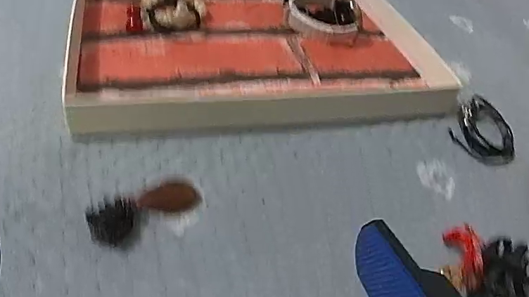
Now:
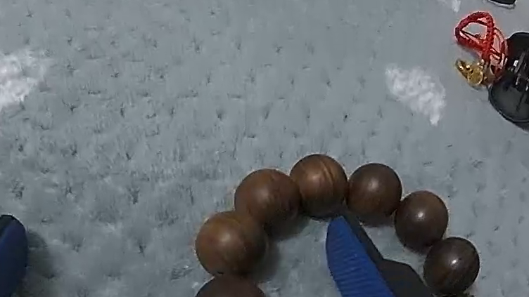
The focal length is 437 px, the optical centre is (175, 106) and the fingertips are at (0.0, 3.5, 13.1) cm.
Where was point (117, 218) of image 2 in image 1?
out of view
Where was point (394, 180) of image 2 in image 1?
out of view
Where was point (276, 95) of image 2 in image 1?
out of view
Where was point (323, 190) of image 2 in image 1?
out of view
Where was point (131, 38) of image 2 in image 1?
out of view
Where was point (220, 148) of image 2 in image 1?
out of view
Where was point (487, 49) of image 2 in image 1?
[469, 263]
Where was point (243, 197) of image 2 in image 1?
out of view
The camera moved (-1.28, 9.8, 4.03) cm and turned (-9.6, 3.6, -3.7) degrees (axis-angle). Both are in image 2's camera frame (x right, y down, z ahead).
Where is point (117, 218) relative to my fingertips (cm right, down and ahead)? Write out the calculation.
Match in image 1: out of view, so can't triangulate
Estimated depth ≈ 12.4 cm
Right of the camera = (x − centre x) × depth ÷ focal length = (117 − 175) × 12.4 ÷ 437 = -1.6 cm
Down from the camera = (y − centre y) × depth ÷ focal length = (218 − 106) × 12.4 ÷ 437 = 3.2 cm
Offset = (right, down, depth) − fingertips = (-1.6, 3.2, 12.4) − (0.0, 3.5, 13.1) = (-1.6, -0.3, -0.7) cm
If I closed now, would that point be between the fingertips? yes
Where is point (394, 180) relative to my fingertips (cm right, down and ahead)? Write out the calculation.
Match in image 1: out of view, so can't triangulate
Estimated depth ≈ 12.5 cm
Right of the camera ≈ 7.0 cm
Down from the camera ≈ 2.3 cm
Offset = (right, down, depth) − fingertips = (7.0, 2.3, 12.5) − (0.0, 3.5, 13.1) = (7.0, -1.2, -0.6) cm
If I closed now, would that point be between the fingertips? no
